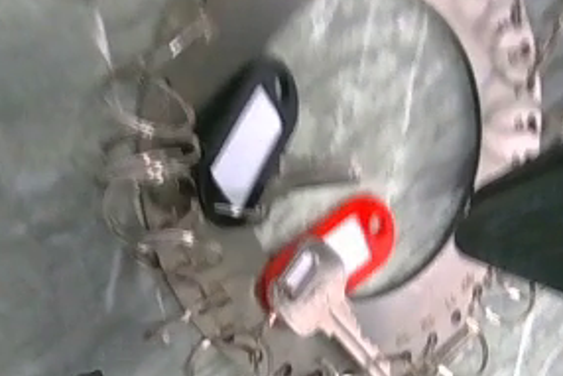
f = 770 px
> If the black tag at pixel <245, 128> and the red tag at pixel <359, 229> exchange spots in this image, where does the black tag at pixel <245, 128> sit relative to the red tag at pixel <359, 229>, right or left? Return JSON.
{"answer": "right"}
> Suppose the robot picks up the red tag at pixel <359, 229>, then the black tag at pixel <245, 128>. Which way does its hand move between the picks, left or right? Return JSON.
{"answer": "left"}
